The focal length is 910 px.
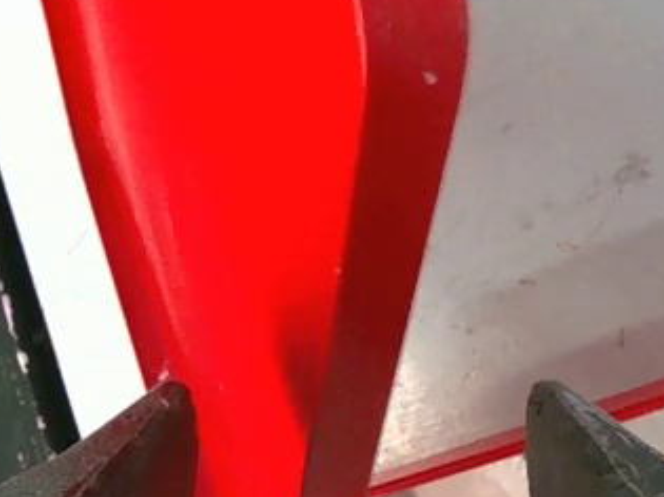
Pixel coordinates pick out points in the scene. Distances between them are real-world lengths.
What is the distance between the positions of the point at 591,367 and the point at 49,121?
0.882ft

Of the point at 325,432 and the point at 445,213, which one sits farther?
the point at 445,213

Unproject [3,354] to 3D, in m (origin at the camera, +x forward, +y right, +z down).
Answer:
(0.435, -0.156, 0.051)

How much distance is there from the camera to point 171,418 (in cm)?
12.9

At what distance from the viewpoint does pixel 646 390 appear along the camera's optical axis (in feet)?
0.929

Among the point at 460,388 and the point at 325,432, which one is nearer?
the point at 325,432

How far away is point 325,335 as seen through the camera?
11.2 cm

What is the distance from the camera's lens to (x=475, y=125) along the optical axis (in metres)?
0.327

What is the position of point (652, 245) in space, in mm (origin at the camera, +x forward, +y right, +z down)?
(297, 106, -1)

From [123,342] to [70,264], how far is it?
0.151 feet

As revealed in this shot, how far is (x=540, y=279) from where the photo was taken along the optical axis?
0.315m

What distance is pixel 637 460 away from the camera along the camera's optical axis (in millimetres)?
103

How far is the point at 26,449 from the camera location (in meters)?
0.427

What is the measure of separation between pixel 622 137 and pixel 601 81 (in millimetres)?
21

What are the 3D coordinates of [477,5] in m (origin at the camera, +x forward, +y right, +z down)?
(0.328, 0.052, -0.087)

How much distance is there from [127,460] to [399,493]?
0.752 ft

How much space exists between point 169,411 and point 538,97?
22.3 centimetres

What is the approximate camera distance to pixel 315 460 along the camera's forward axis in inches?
4.95

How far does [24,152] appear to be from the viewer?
0.434 metres
